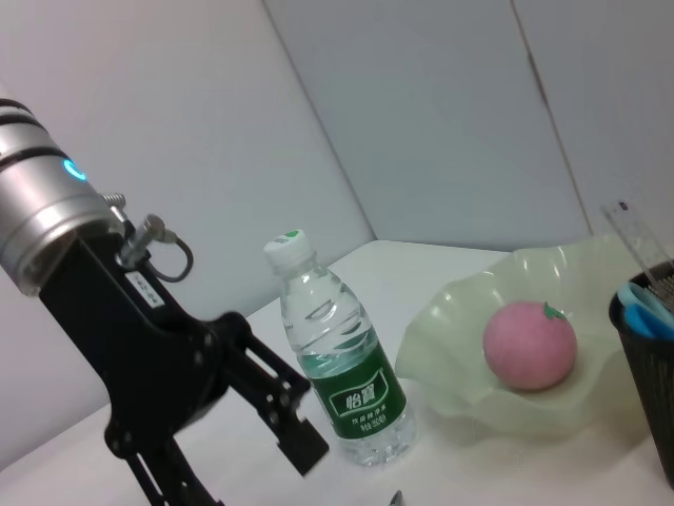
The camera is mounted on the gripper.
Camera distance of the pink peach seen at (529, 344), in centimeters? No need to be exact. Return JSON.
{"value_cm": 44}
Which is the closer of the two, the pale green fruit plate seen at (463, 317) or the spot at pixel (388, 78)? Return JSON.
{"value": "pale green fruit plate seen at (463, 317)"}
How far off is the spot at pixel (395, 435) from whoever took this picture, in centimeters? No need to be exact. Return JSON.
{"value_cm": 45}
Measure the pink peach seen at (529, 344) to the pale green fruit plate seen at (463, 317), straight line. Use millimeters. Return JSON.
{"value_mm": 97}
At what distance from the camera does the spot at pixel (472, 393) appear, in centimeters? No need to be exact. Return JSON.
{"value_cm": 48}
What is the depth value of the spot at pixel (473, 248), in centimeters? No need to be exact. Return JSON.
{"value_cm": 77}
